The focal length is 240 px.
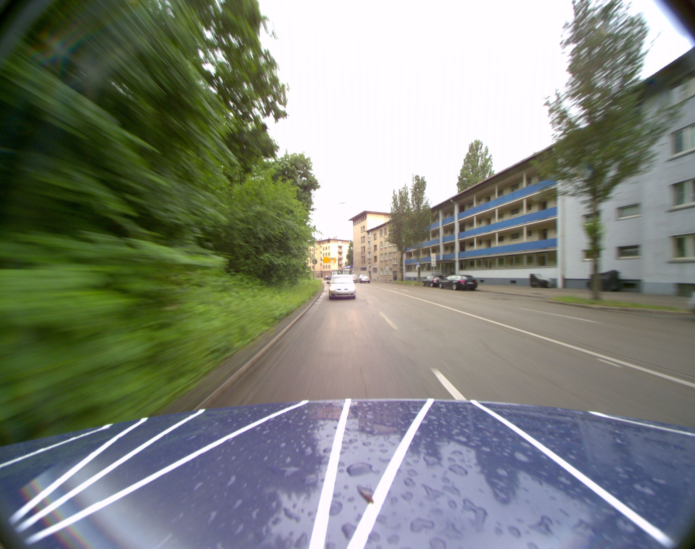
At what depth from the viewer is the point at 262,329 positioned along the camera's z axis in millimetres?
6503

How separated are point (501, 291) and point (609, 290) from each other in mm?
6331

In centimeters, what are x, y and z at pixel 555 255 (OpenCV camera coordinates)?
(1856, -200, 2195)

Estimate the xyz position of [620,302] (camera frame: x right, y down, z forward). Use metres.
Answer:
(13.72, 1.27, 12.31)

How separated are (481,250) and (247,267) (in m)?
26.8

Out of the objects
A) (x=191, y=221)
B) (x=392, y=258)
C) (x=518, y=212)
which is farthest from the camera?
(x=392, y=258)

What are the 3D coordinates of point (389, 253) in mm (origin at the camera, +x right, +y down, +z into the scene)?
(9146, -5249, 54338)

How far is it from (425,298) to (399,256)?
35640mm

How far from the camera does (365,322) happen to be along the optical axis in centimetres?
849

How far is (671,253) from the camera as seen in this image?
12897mm

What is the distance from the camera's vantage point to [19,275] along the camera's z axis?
2110mm

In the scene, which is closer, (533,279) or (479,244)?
(533,279)

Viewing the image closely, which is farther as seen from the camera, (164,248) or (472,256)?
(472,256)

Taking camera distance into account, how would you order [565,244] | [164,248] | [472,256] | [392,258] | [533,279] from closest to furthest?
[164,248] < [565,244] < [533,279] < [472,256] < [392,258]

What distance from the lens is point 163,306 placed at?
9.53 feet

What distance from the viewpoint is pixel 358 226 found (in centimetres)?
7105

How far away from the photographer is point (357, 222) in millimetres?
72903

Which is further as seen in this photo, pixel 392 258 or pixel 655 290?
pixel 392 258

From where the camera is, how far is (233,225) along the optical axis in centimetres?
1108

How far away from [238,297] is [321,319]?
3282 mm

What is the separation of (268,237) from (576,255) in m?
22.8

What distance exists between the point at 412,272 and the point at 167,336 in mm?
46785

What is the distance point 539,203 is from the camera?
23.4 m
